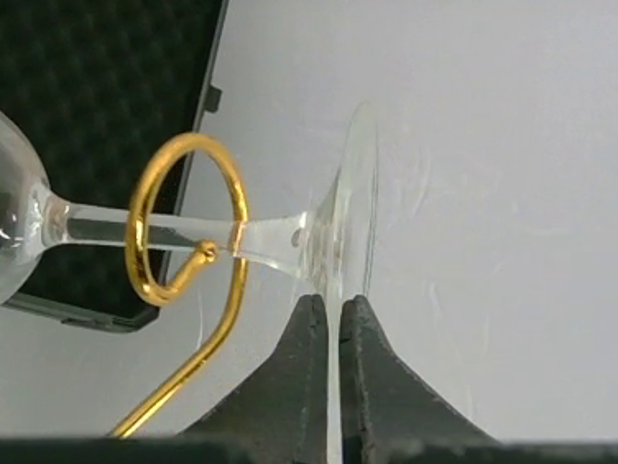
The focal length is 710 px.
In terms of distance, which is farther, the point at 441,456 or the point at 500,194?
the point at 500,194

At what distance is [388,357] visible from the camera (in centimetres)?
10.7

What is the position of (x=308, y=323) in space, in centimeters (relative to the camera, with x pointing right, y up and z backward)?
(0.0, -1.6, -12.3)

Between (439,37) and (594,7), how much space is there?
0.125 meters

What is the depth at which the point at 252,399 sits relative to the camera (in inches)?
3.56

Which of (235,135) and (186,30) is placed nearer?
(186,30)

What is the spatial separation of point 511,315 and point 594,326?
2.20 inches

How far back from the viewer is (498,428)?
477 mm

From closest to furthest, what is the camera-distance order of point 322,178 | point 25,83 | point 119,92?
point 25,83 < point 119,92 < point 322,178

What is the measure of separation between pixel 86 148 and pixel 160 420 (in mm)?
215

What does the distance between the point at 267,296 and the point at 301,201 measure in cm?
8.2

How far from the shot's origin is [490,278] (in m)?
0.512

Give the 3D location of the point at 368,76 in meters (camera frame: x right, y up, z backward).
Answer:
(0.051, 0.131, -0.596)

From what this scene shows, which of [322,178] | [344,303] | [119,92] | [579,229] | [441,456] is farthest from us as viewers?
[322,178]

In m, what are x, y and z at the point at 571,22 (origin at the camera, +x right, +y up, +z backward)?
(0.212, 0.169, -0.561)

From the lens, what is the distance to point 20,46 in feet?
1.465

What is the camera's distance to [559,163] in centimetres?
52.6

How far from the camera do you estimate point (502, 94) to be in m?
0.557

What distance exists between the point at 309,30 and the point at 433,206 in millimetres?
204

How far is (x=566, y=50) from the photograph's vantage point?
0.555 meters

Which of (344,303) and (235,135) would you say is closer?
(344,303)

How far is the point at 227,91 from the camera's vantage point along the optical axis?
631 mm

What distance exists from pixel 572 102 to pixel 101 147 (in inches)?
13.73
